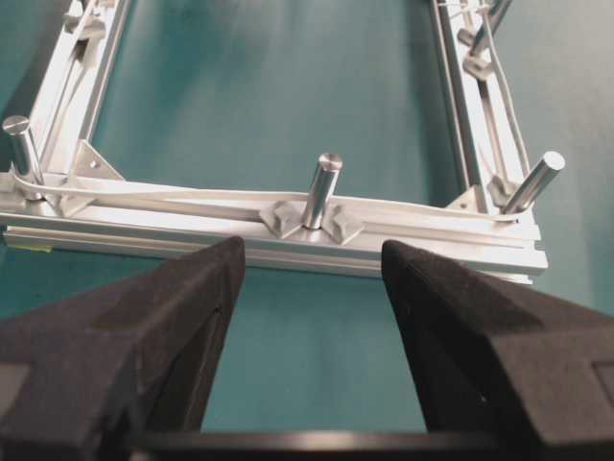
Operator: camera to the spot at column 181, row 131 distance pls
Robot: 0.395 m
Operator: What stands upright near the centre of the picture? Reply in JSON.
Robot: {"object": "metal peg"}
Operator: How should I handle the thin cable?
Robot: Grip it gently and avoid pulling it too tight or kinking it.
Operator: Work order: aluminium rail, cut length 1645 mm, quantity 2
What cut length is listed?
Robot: The listed cut length is 1645 mm.
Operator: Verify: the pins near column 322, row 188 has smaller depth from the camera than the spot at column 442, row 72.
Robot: Yep
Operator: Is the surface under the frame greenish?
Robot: Yes, the surface under the frame is a dark bluish green.
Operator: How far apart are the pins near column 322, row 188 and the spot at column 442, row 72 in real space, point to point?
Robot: 0.212 m
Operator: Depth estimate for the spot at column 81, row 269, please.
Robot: 0.329 m
